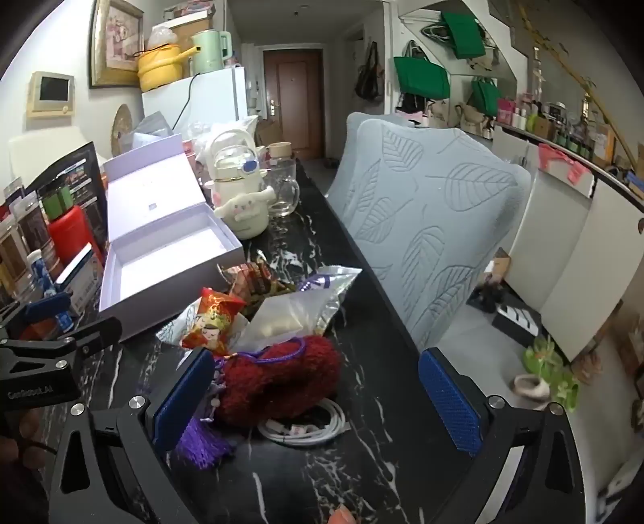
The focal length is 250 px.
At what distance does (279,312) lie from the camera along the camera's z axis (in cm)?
21.9

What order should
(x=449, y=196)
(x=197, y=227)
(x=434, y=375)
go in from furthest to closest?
(x=197, y=227) → (x=449, y=196) → (x=434, y=375)

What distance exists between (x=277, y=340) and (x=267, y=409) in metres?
0.056

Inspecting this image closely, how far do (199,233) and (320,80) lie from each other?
153.17 inches

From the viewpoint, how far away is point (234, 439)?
18.0 cm

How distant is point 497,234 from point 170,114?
1266 millimetres

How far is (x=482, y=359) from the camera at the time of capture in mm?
984

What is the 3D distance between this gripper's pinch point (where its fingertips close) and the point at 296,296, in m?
0.093

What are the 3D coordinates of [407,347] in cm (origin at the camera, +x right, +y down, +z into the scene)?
(10.2, 8.1, 25.7)

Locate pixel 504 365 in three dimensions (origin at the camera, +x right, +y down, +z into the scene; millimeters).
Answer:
(947, 458, 927)

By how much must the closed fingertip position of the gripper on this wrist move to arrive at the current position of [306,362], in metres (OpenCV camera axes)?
(-0.009, 0.025, 0.039)

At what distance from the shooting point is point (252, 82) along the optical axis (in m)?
2.742

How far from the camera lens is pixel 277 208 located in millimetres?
499

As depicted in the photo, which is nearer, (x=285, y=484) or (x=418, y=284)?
(x=285, y=484)

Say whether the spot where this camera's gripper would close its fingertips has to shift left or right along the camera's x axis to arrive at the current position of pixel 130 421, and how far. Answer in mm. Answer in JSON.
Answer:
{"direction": "left", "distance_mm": 58}

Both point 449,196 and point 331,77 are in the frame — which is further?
point 331,77

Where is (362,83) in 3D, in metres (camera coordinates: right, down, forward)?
(0.407, -1.732, 1.731)

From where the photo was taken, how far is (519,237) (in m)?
1.116

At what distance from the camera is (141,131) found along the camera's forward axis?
0.524 meters

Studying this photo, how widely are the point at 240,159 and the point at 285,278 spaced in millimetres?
205

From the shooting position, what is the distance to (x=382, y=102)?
170.0cm

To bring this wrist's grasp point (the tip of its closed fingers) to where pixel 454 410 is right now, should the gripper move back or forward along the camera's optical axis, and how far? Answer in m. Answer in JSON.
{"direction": "back", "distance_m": 0.059}

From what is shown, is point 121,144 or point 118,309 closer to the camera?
point 118,309

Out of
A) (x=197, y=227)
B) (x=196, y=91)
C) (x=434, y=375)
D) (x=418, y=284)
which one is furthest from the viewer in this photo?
(x=196, y=91)

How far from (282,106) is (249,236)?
3.782 meters

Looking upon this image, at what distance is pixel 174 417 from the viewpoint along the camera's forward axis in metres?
0.065

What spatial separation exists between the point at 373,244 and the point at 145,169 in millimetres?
583
